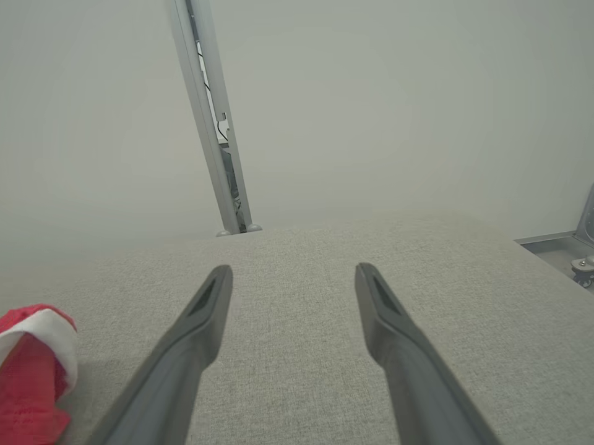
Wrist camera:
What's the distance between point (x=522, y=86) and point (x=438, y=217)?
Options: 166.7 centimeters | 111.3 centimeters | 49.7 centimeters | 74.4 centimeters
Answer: 49.7 centimeters
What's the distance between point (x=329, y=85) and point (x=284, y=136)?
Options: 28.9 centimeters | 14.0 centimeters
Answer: 14.0 centimeters
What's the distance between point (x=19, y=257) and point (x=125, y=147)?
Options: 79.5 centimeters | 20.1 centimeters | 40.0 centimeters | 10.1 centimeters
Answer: 40.0 centimeters
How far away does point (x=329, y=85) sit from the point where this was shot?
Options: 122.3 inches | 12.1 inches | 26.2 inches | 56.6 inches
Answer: 26.2 inches
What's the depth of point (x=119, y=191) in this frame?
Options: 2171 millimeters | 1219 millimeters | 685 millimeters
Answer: 685 millimeters
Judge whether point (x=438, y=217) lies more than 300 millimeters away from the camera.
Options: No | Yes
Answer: Yes
